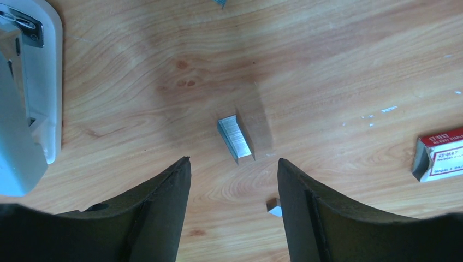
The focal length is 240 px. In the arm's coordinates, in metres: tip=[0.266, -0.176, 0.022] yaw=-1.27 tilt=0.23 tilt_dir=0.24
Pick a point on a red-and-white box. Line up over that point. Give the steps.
Red-and-white box: at (438, 164)
Going straight down, the gripper lands at: (233, 150)
Gap right in the picture: about 0.141 m
Gap up in the picture: about -0.007 m
Picture right, in the arm's axes = (cos(yaw), sin(yaw)) = (cos(-1.27), sin(-1.27)) = (0.296, -0.955)
Picture up, in the arm's axes = (-sin(yaw), cos(yaw)) = (0.955, 0.296)
Move = gap right * picture right + gap up * picture up = 0.141 * (0.296, -0.955) + (-0.007) * (0.955, 0.296) = (0.035, -0.137) m
Goal = tip + move = (0.266, -0.176) + (0.035, -0.137) = (0.301, -0.313) m
Length of the move = sqrt(0.035^2 + (-0.137)^2) = 0.141 m
Already lined up (within 0.02 m)? 0.141 >= 0.02, so no
